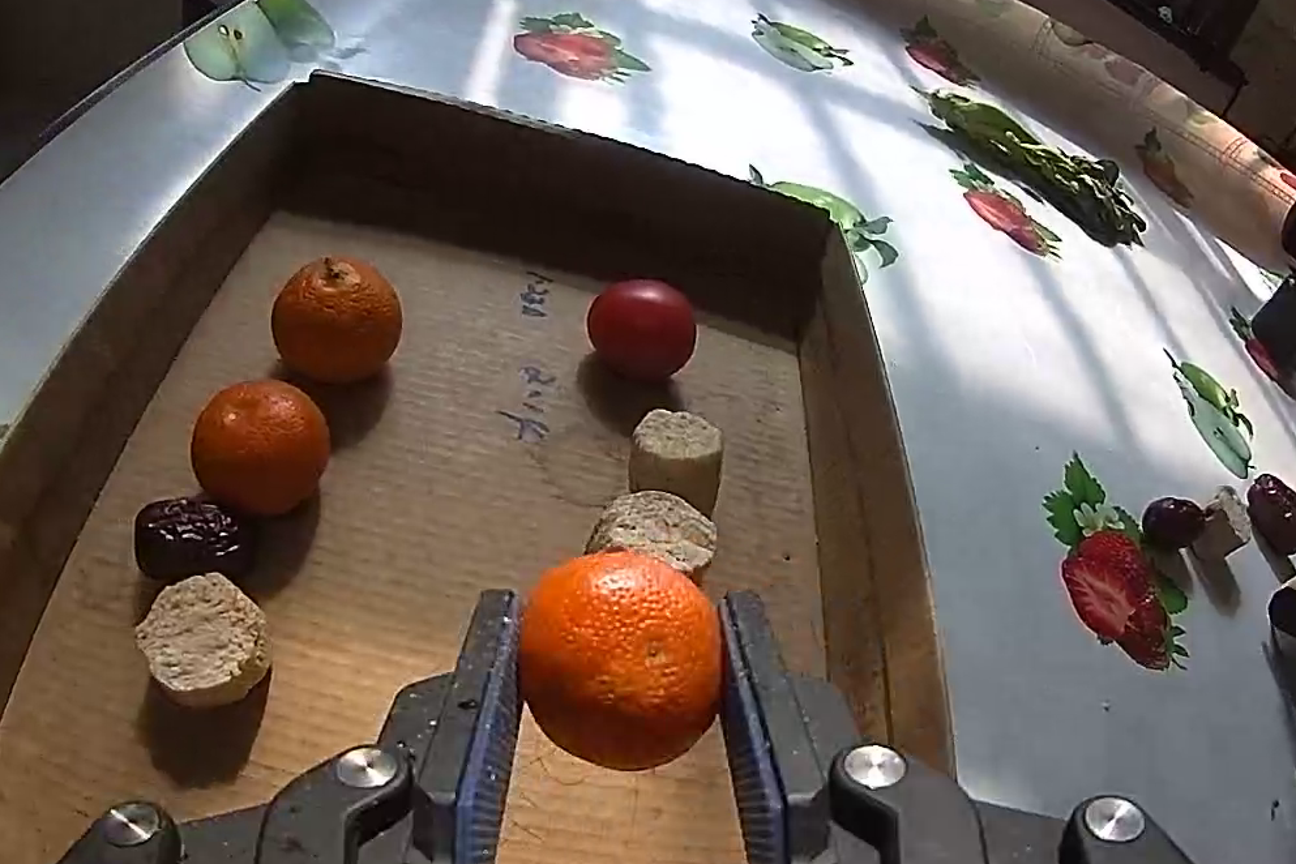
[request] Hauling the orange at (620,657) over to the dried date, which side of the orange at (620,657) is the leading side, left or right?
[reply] left
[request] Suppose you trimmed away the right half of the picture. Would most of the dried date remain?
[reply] yes
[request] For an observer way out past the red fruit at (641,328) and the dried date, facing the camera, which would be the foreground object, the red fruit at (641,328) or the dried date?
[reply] the red fruit
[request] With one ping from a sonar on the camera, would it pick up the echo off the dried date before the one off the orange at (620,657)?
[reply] no
